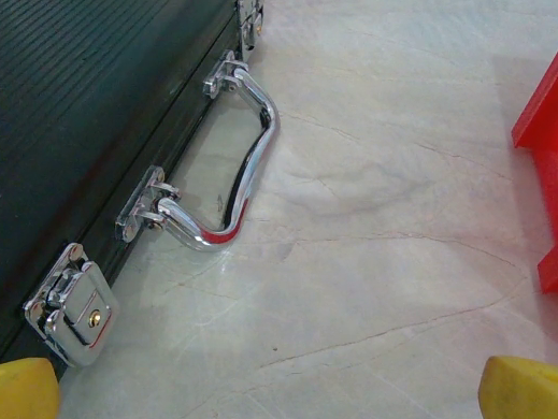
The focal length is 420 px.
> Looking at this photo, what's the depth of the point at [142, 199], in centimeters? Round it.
16 centimeters
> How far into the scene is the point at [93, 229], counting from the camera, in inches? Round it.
5 inches
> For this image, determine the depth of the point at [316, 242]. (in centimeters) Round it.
19 centimeters
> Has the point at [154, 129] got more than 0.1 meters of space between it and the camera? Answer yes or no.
Yes
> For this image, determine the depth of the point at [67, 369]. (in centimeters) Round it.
15 centimeters
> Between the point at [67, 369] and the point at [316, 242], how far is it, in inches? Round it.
4 inches
